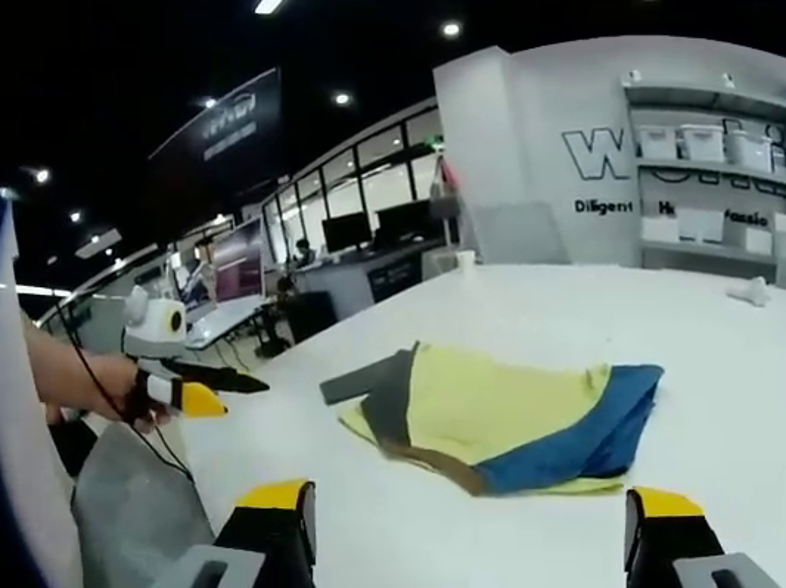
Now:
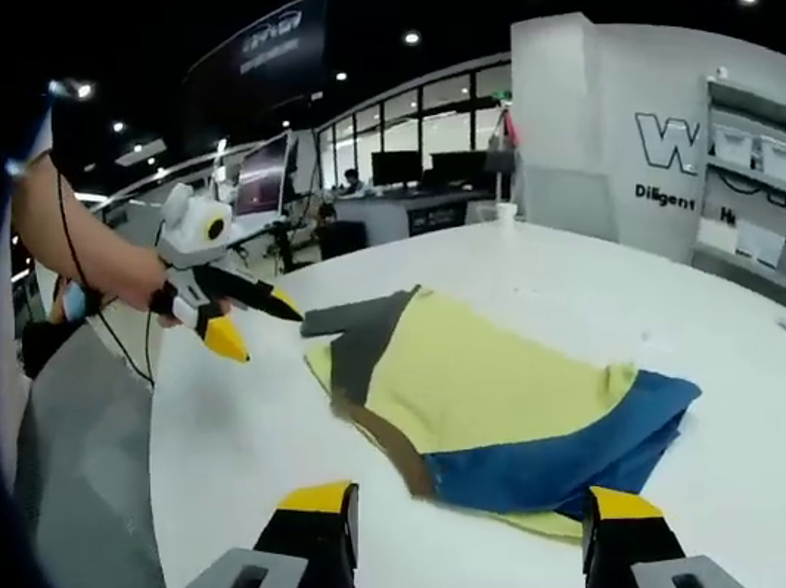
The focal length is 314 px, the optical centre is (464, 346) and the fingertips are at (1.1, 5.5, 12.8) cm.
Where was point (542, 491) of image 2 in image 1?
[567, 466]
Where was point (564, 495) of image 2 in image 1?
[582, 464]
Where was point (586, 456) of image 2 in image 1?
[590, 436]
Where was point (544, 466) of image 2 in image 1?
[563, 449]
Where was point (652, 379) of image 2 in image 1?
[623, 370]
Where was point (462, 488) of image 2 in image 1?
[509, 480]
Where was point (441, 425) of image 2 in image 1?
[477, 442]
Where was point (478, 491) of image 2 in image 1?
[522, 479]
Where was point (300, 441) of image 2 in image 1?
[364, 484]
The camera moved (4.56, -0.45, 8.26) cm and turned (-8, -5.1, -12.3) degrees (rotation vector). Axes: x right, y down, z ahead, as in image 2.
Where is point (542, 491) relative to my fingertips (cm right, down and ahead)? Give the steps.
In image 1: (567, 466)
Lens distortion: significant, but it mostly cancels in the depth
Without the rotation = (567, 466) rotated by (8, 5.1, 12.3) degrees = (570, 442)
Disparity in y = 442 - 491 = -49 px
Pixels from centre = 442 - 346 = 96 px
Depth = (focal length * move down - pixels from centre * move ahead) / disparity = (314 * (-0.45) - 96 * 8.26) / (-49) = (-141.3 - 792.96) / (-49) = -934.26 / (-49) = 19.1 cm
Right of the camera: about 5.2 cm
Down from the camera: about 9.8 cm
From the fingertips = (right, down, depth) - fingertips = (5.2, 9.8, 19.1) - (1.1, 5.5, 12.8) = (4.1, 4.3, 6.3) cm
Is that point where the fingertips would close? no
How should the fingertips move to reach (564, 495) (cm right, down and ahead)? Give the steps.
In image 1: (582, 464)
Lens distortion: significant, but it mostly cancels in the depth
Without the rotation = (582, 464) rotated by (8, 5.1, 12.3) degrees = (585, 444)
Disparity in y = 444 - 495 = -51 px
Pixels from centre = 444 - 346 = 98 px
Depth = (focal length * move down - pixels from centre * move ahead) / disparity = (314 * (-0.45) - 98 * 8.26) / (-51) = (-141.3 - 809.48) / (-51) = -950.78 / (-51) = 18.6 cm
Right of the camera: about 6.6 cm
Down from the camera: about 10.0 cm
From the fingertips = (right, down, depth) - fingertips = (6.6, 10.0, 18.6) - (1.1, 5.5, 12.8) = (5.5, 4.5, 5.8) cm
Is that point where the fingertips would close? no
